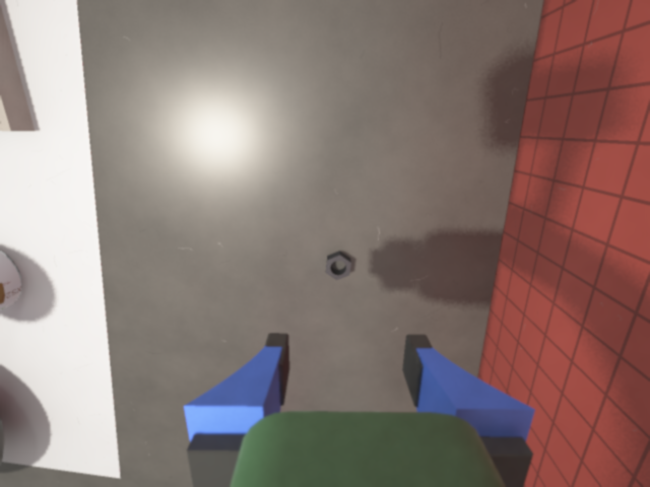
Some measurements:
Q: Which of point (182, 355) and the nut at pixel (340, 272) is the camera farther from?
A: Point (182, 355), by depth.
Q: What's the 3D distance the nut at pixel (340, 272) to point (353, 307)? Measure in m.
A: About 0.039 m apart.
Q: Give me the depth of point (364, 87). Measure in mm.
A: It's 211 mm away.
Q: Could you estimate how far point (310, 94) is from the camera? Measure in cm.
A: I'd say 21.3 cm.
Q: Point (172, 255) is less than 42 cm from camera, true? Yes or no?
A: Yes
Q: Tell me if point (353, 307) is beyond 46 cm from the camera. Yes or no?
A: No
